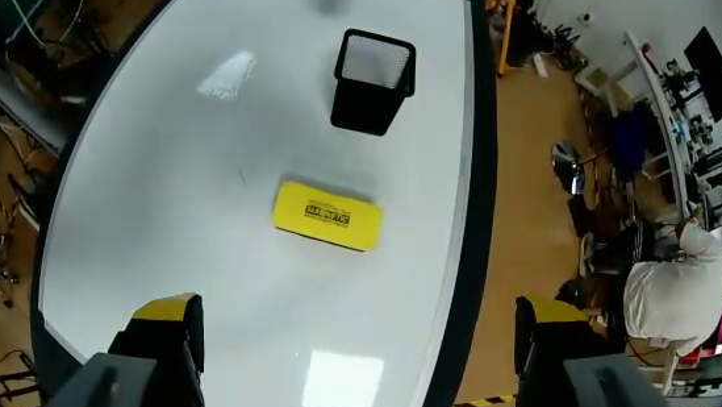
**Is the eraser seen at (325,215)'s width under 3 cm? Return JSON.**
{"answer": false}

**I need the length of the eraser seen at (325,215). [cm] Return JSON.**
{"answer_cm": 11.0}

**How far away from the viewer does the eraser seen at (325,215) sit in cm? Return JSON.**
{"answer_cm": 27.7}

